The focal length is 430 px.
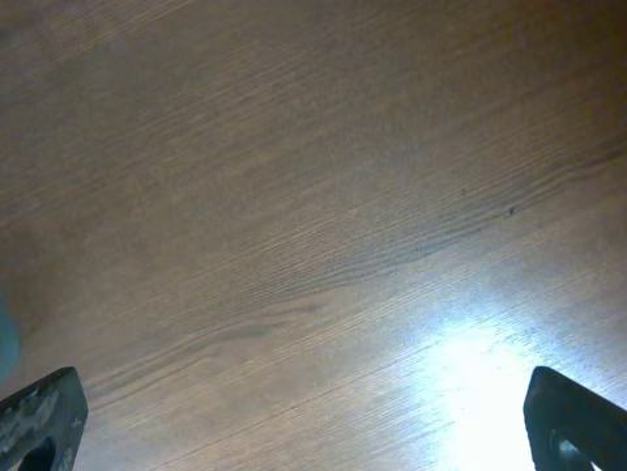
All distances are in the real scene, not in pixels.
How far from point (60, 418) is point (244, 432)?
0.324m

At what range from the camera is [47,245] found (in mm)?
351

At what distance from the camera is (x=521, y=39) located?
361mm

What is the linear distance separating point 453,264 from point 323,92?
187mm

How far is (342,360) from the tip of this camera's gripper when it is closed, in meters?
0.293

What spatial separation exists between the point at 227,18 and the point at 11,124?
0.197 meters

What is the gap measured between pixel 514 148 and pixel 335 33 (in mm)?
183

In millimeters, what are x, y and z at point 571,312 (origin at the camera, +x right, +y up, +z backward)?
(235, -70, -386)

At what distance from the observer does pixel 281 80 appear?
351 mm

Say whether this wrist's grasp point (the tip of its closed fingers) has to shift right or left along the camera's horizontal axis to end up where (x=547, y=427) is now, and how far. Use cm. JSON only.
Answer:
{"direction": "right", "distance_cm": 4.9}

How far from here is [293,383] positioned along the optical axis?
37.6 centimetres

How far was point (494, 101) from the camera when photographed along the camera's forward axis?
0.364 m

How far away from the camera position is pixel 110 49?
34.0 cm

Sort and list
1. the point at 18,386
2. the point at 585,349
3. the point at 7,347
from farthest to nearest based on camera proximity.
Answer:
the point at 585,349
the point at 18,386
the point at 7,347

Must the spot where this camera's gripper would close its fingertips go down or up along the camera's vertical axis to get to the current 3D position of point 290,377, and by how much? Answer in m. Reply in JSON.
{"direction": "down", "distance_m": 0.091}

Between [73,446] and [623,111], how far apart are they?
45.8 centimetres

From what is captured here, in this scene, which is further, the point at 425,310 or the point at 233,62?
the point at 425,310

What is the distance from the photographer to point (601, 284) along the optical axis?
1.266ft

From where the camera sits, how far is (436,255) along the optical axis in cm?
37.3

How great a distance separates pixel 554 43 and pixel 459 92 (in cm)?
9.4

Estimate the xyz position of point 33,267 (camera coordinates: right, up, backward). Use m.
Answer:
(-0.236, -0.027, -0.352)

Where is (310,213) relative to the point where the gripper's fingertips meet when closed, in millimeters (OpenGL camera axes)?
(-2, 53, -268)

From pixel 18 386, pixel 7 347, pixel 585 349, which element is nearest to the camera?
pixel 7 347

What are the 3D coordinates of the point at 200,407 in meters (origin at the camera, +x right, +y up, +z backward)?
(-0.100, -0.152, -0.372)

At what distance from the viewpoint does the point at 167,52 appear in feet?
1.127

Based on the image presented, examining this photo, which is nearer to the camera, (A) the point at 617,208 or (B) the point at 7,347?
(B) the point at 7,347
